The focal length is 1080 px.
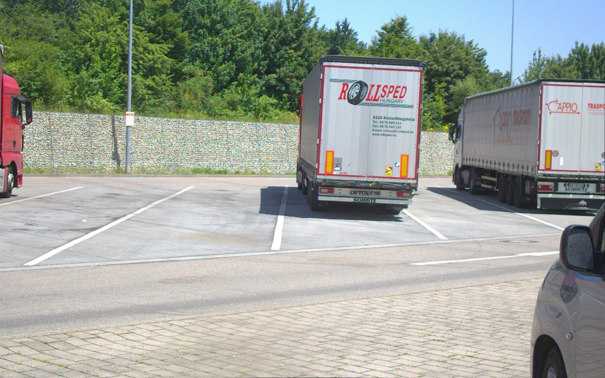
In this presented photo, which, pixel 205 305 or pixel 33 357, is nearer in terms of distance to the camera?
pixel 33 357

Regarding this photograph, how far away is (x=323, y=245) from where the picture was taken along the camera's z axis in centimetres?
2026

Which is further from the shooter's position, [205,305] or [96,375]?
[205,305]

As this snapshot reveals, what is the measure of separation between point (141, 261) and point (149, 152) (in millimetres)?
33142

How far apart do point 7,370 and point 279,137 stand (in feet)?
158

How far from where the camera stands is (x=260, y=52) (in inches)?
2276

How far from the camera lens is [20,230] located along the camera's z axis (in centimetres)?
2050

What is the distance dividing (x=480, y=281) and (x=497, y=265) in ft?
8.60

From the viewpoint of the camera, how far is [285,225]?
79.3 feet

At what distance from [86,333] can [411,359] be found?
2.55 metres

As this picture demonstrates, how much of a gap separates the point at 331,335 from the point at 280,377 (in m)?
1.63

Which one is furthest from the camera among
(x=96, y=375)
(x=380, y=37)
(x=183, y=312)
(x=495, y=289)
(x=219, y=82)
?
(x=380, y=37)

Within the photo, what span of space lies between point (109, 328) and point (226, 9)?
163 ft

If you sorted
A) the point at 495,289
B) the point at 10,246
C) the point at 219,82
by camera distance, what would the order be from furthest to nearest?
the point at 219,82 > the point at 10,246 > the point at 495,289

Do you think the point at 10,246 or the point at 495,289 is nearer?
the point at 495,289

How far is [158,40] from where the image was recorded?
5375 centimetres

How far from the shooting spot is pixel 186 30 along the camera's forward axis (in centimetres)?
5576

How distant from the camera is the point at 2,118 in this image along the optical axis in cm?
2762

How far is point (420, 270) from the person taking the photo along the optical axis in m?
15.5

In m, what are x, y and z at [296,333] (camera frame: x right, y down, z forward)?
(-0.03, 1.21, 8.87)

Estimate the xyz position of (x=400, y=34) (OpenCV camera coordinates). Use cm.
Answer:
(647, -965, 6945)

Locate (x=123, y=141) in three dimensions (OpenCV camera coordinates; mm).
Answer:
(-7911, -1952, 48400)

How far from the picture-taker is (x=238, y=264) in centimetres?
1619
